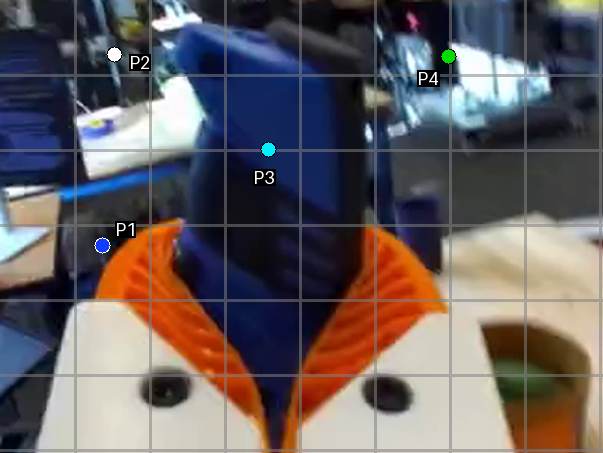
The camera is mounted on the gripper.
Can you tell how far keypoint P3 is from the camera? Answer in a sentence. Keypoint P3 sits about 0.16 meters away.
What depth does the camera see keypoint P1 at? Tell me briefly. 3.00 meters.
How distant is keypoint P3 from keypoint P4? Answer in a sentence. It's about 5.15 meters.
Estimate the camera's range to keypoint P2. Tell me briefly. Estimated at 4.81 meters.
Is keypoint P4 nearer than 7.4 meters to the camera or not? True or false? True.
